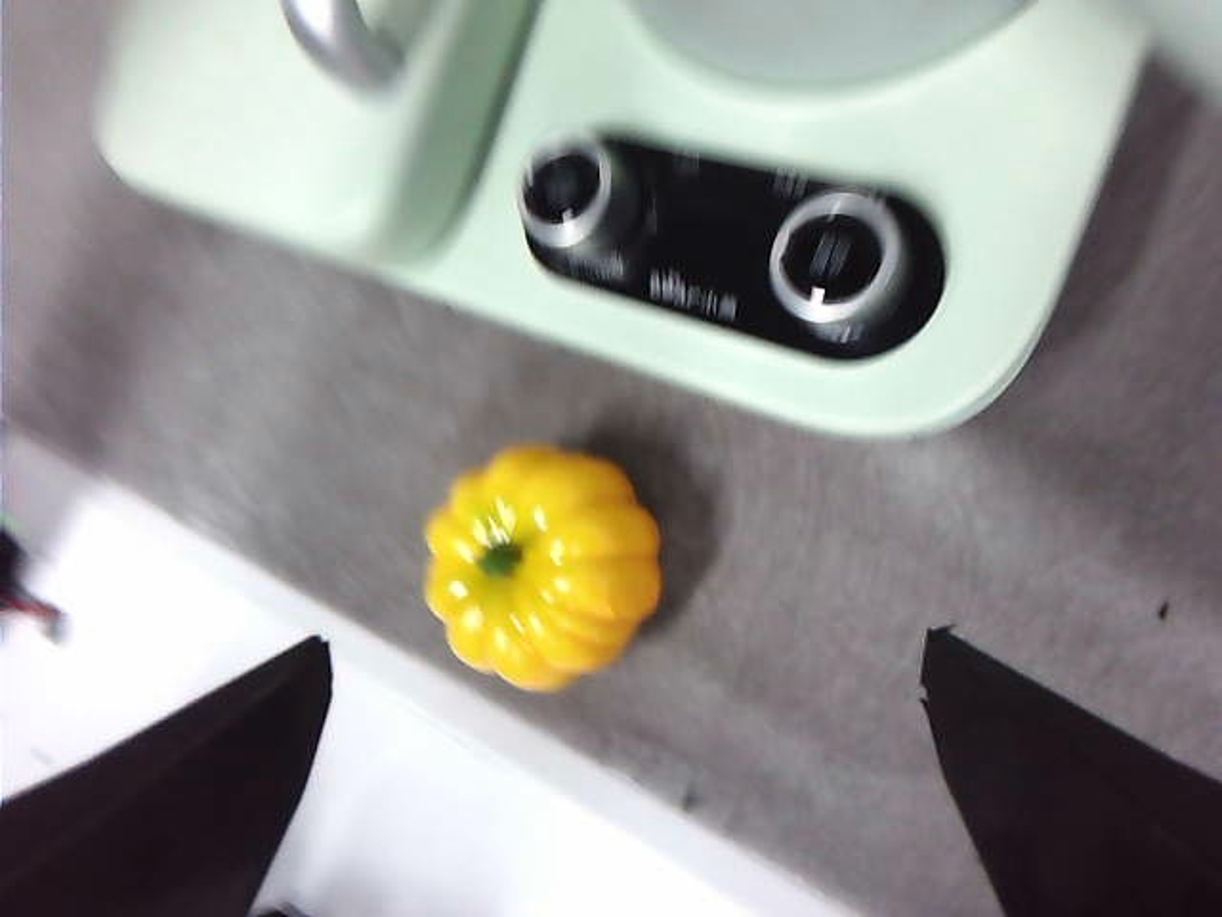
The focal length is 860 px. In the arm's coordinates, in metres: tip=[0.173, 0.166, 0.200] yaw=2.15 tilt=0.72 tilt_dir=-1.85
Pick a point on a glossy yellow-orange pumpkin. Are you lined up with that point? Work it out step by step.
Glossy yellow-orange pumpkin: pixel (545, 574)
Going straight down, the gripper lands at: (897, 624)
Offset right in the image ≈ -0.099 m
Offset up in the image ≈ 0.013 m
Image right, in the arm's axes = (cos(yaw), sin(yaw)) = (cos(2.15), sin(2.15)) = (-0.547, 0.837)
Image up, in the arm's axes = (-sin(yaw), cos(yaw)) = (-0.837, -0.547)
Move = offset right * image right + offset up * image up = -0.099 * (-0.547, 0.837) + 0.013 * (-0.837, -0.547) = (0.043, -0.090) m
Goal = tip + move = (0.173, 0.166) + (0.043, -0.090) = (0.216, 0.076) m
Distance to move = sqrt(0.043^2 + (-0.090)^2) = 0.100 m
Lined up (within 0.02 m)? 0.100 >= 0.02, so no
